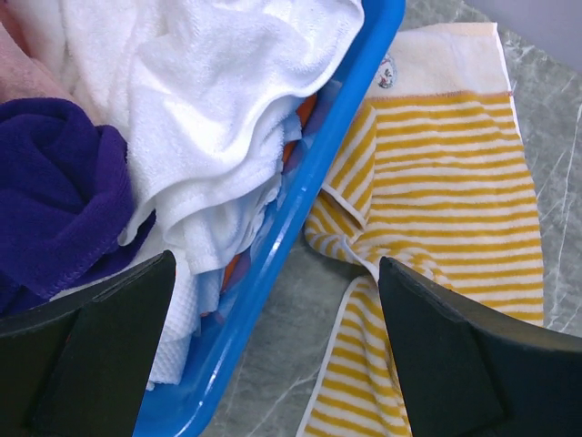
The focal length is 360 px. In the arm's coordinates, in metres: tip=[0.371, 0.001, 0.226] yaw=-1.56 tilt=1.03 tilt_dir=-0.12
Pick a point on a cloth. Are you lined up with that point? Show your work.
Cloth: at (65, 187)
Spot straight below the gripper: (253, 265)
Error right in the picture ~ -0.101 m
Error up in the picture ~ 0.037 m
Picture right, in the arm's axes = (cos(yaw), sin(yaw)) = (cos(-1.56), sin(-1.56)) = (0.011, -1.000)
Picture up, in the arm's axes = (-sin(yaw), cos(yaw)) = (1.000, 0.011)
Move = error right * picture right + error up * picture up = -0.101 * (0.011, -1.000) + 0.037 * (1.000, 0.011) = (0.036, 0.101) m
Goal = tip + move = (0.371, 0.001) + (0.036, 0.101) = (0.407, 0.102) m
Length of the move = sqrt(0.036**2 + 0.101**2) = 0.107 m
Lined up (within 0.02 m)? 0.107 >= 0.02, so no
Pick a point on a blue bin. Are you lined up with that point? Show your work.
Blue bin: at (175, 410)
Spot straight below the gripper: (253, 265)
Error right in the picture ~ -0.047 m
Error up in the picture ~ -0.093 m
Picture right, in the arm's axes = (cos(yaw), sin(yaw)) = (cos(-1.56), sin(-1.56)) = (0.011, -1.000)
Picture up, in the arm's axes = (-sin(yaw), cos(yaw)) = (1.000, 0.011)
Move = error right * picture right + error up * picture up = -0.047 * (0.011, -1.000) + (-0.093) * (1.000, 0.011) = (-0.094, 0.046) m
Goal = tip + move = (0.371, 0.001) + (-0.094, 0.046) = (0.277, 0.047) m
Length of the move = sqrt((-0.094)**2 + 0.046**2) = 0.105 m
Lined up (within 0.02 m)? 0.105 >= 0.02, so no
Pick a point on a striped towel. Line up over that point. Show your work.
Striped towel: at (429, 186)
Spot straight below the gripper: (253, 265)
Error right in the picture ~ 0.205 m
Error up in the picture ~ 0.092 m
Picture right, in the arm's axes = (cos(yaw), sin(yaw)) = (cos(-1.56), sin(-1.56)) = (0.011, -1.000)
Picture up, in the arm's axes = (-sin(yaw), cos(yaw)) = (1.000, 0.011)
Move = error right * picture right + error up * picture up = 0.205 * (0.011, -1.000) + 0.092 * (1.000, 0.011) = (0.094, -0.204) m
Goal = tip + move = (0.371, 0.001) + (0.094, -0.204) = (0.465, -0.203) m
Length of the move = sqrt(0.094**2 + (-0.204)**2) = 0.225 m
Lined up already (within 0.02 m)? 0.225 >= 0.02, so no
